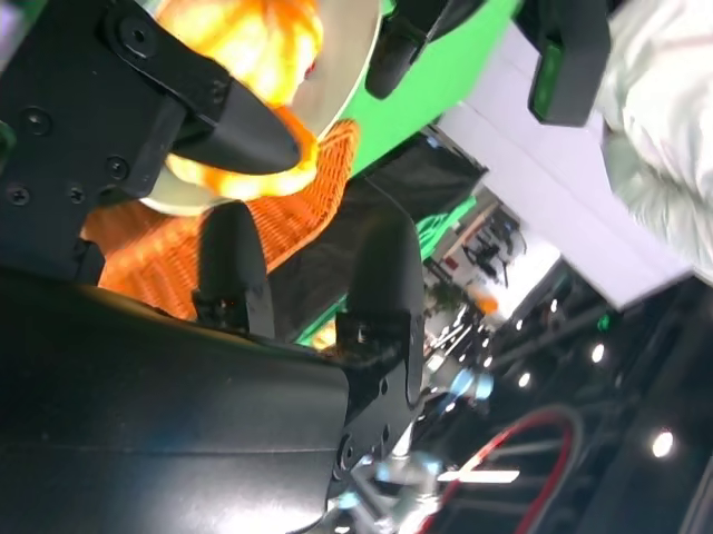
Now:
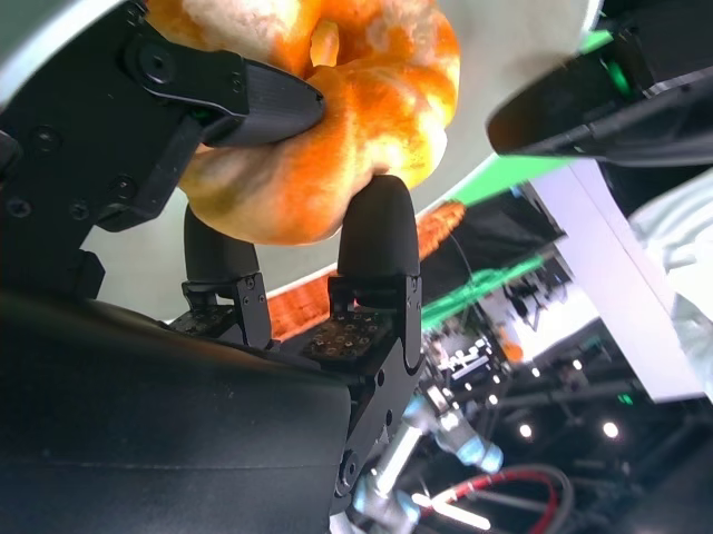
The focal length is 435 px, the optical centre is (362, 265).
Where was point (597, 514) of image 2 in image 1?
[606, 432]
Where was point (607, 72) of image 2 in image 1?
out of view
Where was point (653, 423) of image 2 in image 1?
[634, 337]
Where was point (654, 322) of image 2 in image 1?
[599, 237]
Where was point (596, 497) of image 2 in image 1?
[602, 418]
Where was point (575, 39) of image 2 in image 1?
out of view
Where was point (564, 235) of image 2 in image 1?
[487, 170]
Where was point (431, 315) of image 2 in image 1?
hidden
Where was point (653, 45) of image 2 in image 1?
out of view
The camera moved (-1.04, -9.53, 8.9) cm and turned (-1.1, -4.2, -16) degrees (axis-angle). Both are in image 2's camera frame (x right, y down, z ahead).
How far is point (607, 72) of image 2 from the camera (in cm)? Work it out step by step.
Same point in image 1: out of view, so can't triangulate
Estimated depth ≈ 14.3 cm
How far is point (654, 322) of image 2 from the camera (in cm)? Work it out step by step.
Same point in image 1: (599, 237)
Lens distortion: small
Without the rotation = (599, 237) rotated by (1.1, 4.2, 16) degrees = (641, 301)
Disparity in y = 301 − 322 = -21 px
Pixels from centre = 301 − 265 = 36 px
Depth = (focal length × move down − pixels from centre × move ahead) / disparity = (435 × (-9.53) − 36 × 8.9) / (-21) = (-4145.55 − 320.4) / (-21) = -4465.95 / (-21) = 212.7 cm
